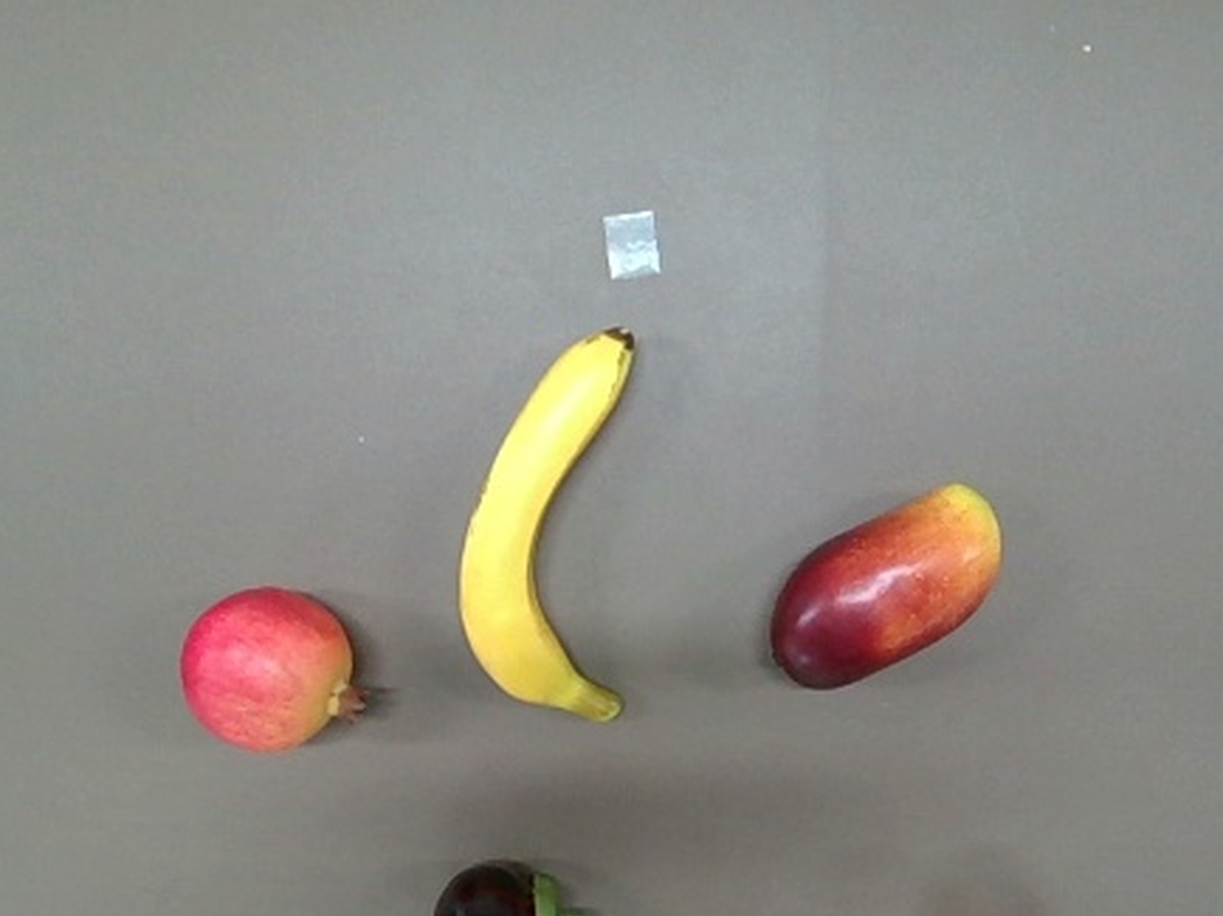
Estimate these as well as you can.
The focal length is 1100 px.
A point further along the ray from the yellow banana past the oblong red-yellow fruit located at column 894, row 582 lies on which side of the oblong red-yellow fruit located at column 894, row 582, right or left?
=> right
For an arm entering from the left edge of the camera's view, which of the yellow banana or the oblong red-yellow fruit located at column 894, row 582 is first in line?
=> the yellow banana
